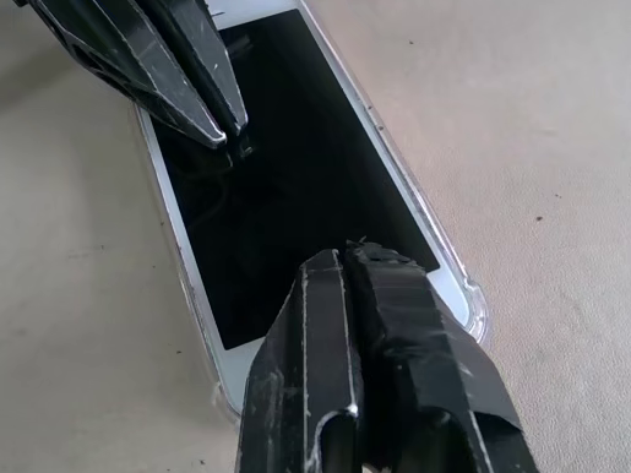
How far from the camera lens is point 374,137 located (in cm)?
11.8

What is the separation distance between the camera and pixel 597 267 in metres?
0.109

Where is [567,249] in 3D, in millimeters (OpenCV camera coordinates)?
(57, 3, 111)

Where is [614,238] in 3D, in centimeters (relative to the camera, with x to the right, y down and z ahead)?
(6.8, 0.0, 11.1)

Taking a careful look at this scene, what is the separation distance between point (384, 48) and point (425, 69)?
0.013 meters

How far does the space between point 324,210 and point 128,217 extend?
1.87 inches

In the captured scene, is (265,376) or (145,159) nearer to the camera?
(265,376)

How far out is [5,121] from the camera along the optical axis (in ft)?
0.405

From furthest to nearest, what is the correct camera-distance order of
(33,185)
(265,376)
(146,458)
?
(33,185)
(146,458)
(265,376)

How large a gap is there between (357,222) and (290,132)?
0.028m

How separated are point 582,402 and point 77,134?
0.132m

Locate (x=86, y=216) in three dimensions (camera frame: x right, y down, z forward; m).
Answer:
(-0.056, -0.005, 0.115)

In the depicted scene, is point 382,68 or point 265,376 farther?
point 382,68

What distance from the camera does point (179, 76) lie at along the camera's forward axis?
3.97 inches

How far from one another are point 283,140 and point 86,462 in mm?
81

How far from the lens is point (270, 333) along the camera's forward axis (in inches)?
2.70

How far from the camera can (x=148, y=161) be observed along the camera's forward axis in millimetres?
118

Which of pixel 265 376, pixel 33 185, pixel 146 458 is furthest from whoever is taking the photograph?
pixel 33 185

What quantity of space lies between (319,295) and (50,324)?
69 millimetres

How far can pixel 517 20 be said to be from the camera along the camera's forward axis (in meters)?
0.136

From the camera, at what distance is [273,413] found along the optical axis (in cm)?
5.7

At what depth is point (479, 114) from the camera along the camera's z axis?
0.125 meters
